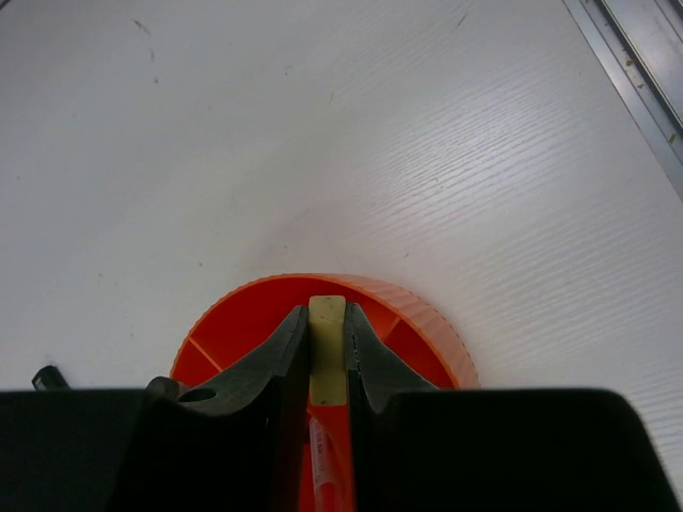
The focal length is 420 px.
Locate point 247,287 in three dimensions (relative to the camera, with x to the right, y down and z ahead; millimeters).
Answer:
(-44, 13, 191)

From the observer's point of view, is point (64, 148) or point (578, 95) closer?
point (578, 95)

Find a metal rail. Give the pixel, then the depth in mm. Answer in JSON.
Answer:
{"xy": [640, 64], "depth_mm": 236}

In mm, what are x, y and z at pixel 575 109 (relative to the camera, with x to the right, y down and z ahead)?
(128, -83, 231)

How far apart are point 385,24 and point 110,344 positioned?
318 mm

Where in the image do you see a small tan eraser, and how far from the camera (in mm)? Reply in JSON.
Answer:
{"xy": [328, 368], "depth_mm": 137}

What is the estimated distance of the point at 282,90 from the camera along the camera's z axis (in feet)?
0.964

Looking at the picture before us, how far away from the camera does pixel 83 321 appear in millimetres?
352

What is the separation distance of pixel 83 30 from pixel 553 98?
38.3cm

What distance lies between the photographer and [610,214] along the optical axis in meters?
0.224

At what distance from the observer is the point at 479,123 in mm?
248

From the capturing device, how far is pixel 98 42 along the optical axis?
1.169ft

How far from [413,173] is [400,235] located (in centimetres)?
3.9

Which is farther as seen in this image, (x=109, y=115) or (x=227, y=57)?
(x=109, y=115)

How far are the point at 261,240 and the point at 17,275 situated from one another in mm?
259

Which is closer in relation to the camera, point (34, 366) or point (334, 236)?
point (334, 236)

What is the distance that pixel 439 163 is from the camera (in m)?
0.256

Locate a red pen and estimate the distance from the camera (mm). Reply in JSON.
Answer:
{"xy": [327, 469], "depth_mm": 164}

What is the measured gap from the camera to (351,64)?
27.7 centimetres

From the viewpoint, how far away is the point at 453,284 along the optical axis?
0.251m
